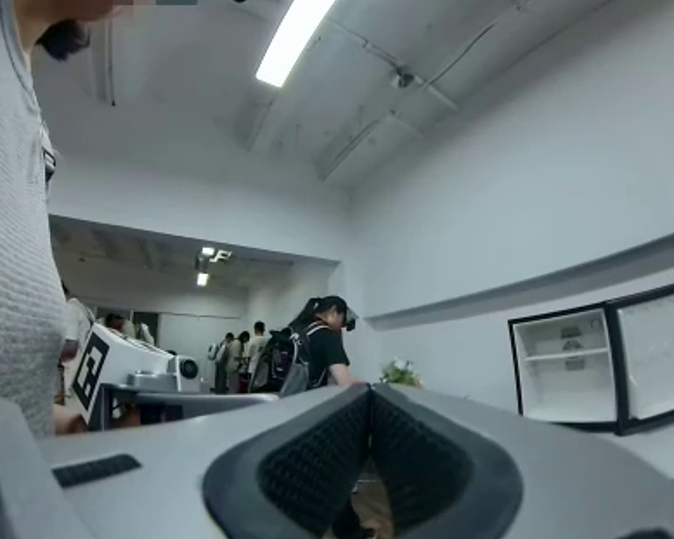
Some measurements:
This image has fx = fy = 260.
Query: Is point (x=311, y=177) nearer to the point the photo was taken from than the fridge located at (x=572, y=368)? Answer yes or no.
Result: no
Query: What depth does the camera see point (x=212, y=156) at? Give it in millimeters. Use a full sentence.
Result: Relative to the camera, point (x=212, y=156) sits at a depth of 2437 millimeters.
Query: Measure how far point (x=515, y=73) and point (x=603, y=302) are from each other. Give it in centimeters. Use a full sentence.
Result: In the real scene, point (x=515, y=73) and point (x=603, y=302) are separated by 186.9 centimeters, point to point.
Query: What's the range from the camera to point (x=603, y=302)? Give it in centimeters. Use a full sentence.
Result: The depth of point (x=603, y=302) is 64.8 centimeters.
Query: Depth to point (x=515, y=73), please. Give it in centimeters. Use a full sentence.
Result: The estimated depth of point (x=515, y=73) from the camera is 144.5 centimeters.
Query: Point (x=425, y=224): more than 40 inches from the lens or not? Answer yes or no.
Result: yes
